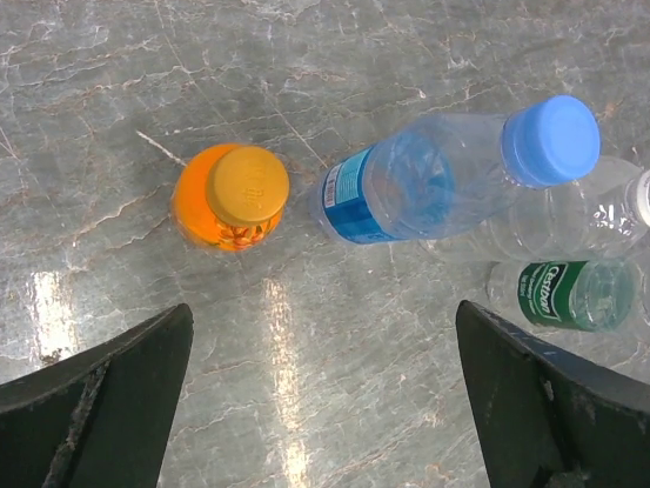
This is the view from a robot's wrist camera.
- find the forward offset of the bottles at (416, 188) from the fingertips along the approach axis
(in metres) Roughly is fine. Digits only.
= 0.09
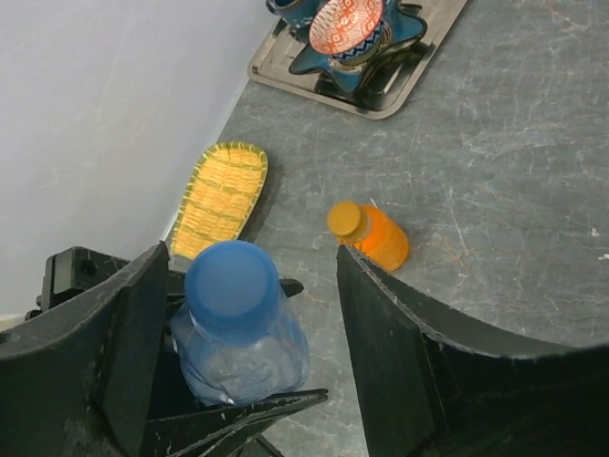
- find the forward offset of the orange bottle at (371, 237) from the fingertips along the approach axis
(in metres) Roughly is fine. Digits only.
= 0.18
